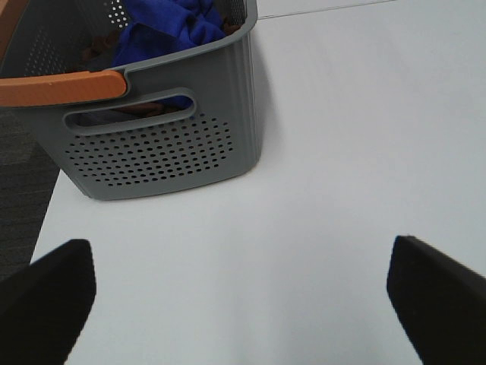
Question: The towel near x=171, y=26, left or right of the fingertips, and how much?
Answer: left by 8.6 centimetres

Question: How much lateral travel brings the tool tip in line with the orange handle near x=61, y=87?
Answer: left by 14.2 centimetres

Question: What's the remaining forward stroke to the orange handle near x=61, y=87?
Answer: 20.8 centimetres

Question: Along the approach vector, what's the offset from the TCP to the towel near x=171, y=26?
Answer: 42.7 centimetres

